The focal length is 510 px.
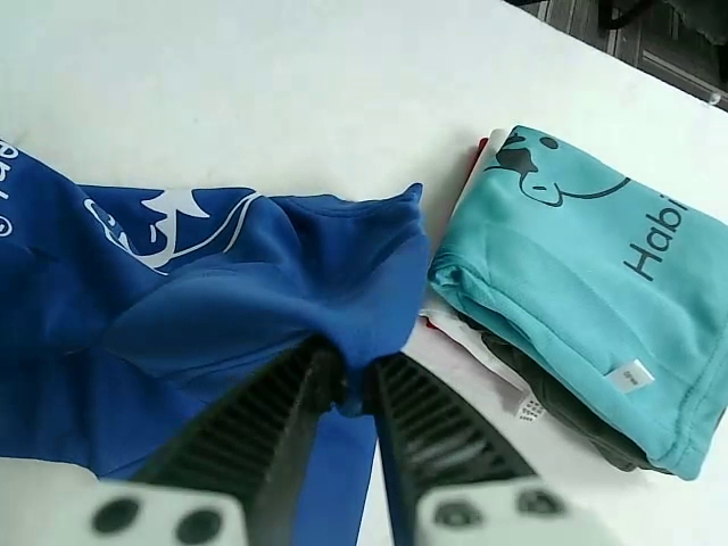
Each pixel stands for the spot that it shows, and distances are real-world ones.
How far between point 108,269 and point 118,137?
0.095 meters

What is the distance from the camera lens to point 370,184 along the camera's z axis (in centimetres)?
32.5

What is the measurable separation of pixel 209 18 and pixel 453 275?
0.241 metres

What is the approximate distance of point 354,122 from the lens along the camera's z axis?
1.105 feet

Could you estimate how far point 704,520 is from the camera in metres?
0.308

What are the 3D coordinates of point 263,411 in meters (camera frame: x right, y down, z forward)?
(-0.022, 0.027, 0.101)

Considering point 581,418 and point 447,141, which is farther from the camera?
point 447,141

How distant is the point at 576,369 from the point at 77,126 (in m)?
0.292

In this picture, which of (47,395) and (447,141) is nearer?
(47,395)

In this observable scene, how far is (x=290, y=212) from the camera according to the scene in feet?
0.907

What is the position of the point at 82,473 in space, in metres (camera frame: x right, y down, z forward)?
(-0.131, 0.090, 0.230)

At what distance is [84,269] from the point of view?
24.3cm

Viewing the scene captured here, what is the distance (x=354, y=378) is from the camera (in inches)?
5.11

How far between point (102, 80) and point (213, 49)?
0.069m

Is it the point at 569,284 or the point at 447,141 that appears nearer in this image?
the point at 569,284

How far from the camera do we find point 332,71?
34.5cm

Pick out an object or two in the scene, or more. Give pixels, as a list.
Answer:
- dark grey garment [586, 438]

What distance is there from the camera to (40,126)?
11.19 inches
